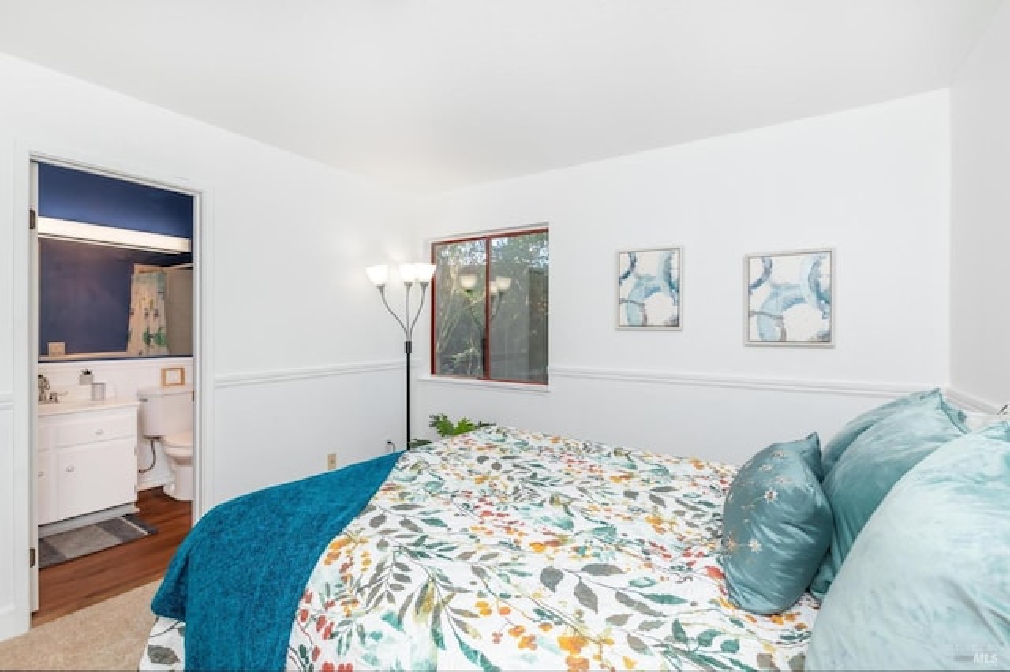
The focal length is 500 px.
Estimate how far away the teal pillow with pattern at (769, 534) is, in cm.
108.5
